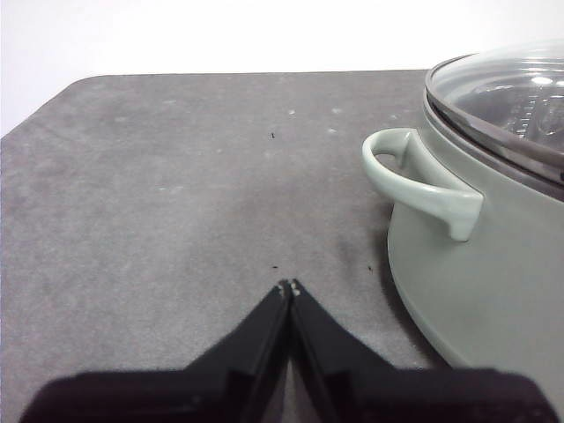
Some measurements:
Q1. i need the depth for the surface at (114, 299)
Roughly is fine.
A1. 28 cm from the camera.

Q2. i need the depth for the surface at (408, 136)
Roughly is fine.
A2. 22 cm from the camera.

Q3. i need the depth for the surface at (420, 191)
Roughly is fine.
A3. 17 cm from the camera.

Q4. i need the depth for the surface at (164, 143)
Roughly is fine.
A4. 49 cm from the camera.

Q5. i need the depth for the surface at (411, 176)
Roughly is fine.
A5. 22 cm from the camera.

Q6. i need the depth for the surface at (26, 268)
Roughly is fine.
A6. 31 cm from the camera.

